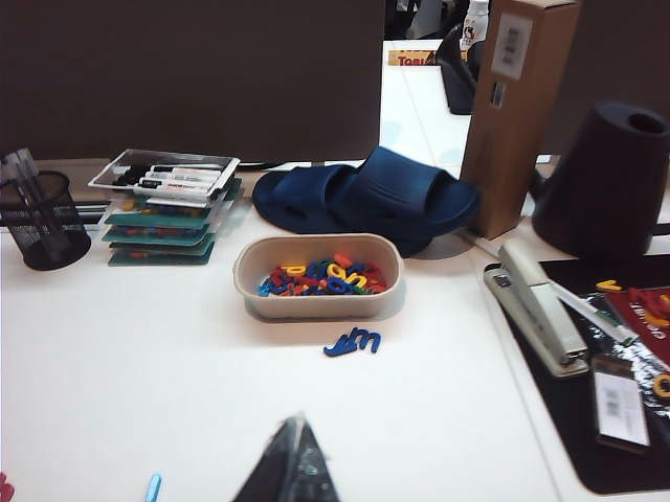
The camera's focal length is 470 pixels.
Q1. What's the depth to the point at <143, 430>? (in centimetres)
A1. 44.1 cm

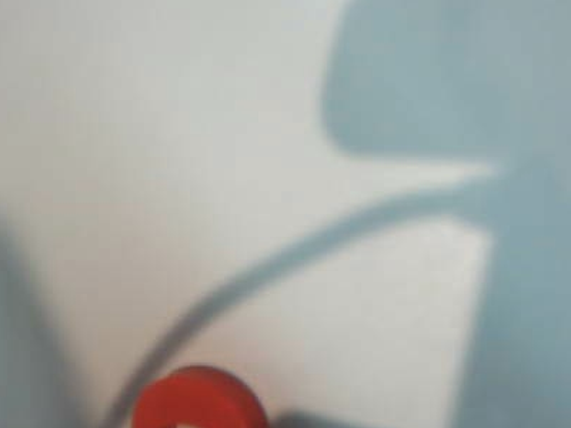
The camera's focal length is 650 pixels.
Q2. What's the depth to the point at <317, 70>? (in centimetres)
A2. 9.4 cm

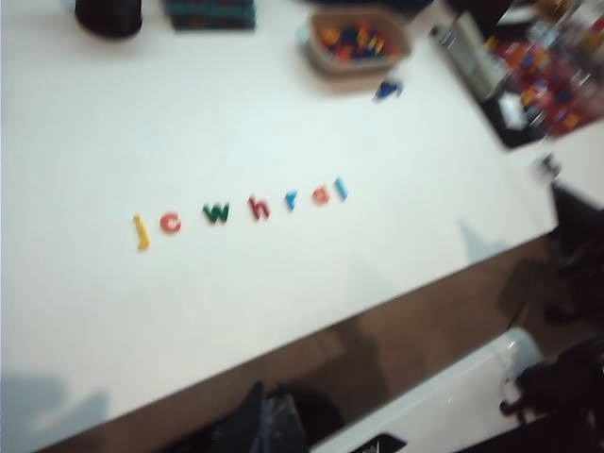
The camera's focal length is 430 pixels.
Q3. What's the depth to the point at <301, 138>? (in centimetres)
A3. 63.2 cm

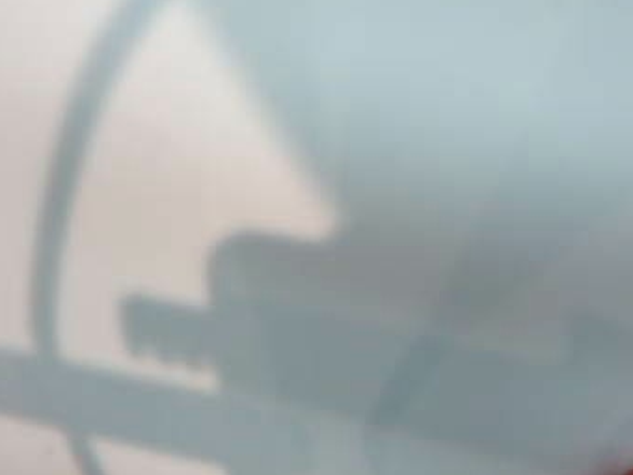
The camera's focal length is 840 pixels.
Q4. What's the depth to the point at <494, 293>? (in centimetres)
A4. 9.0 cm

